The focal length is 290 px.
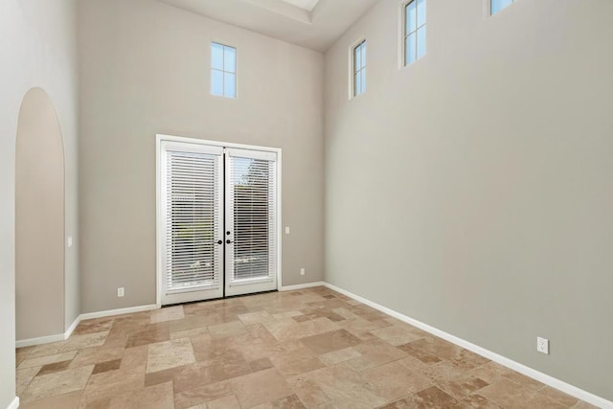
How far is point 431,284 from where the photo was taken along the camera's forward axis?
3621 mm

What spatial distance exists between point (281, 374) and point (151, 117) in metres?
3.94

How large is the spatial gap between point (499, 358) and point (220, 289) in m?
3.93

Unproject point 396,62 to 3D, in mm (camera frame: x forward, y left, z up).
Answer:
(4160, -1267, 2005)

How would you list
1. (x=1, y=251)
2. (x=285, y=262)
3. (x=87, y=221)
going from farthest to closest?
(x=285, y=262) → (x=87, y=221) → (x=1, y=251)

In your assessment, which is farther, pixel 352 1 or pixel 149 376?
pixel 352 1

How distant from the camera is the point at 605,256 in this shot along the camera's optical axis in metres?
2.24

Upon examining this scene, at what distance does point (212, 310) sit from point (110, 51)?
157 inches

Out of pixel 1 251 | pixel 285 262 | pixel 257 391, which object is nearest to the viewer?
pixel 1 251

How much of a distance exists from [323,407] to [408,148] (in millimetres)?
3133

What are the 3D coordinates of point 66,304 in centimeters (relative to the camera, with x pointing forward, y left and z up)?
(345, 282, -117)

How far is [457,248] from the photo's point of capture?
333 centimetres

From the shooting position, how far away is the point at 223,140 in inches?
194

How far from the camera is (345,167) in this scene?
17.3ft

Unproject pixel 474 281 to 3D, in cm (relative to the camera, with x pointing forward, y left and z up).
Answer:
(315, -180, -82)

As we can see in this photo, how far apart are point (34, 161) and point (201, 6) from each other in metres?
3.20

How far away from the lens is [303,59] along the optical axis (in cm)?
568

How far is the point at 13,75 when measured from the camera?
2.26 meters

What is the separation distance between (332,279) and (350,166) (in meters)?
2.15

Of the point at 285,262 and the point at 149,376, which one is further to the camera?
the point at 285,262

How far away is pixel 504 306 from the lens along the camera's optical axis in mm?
2875

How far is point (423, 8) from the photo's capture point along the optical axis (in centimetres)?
380

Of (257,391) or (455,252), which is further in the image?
(455,252)
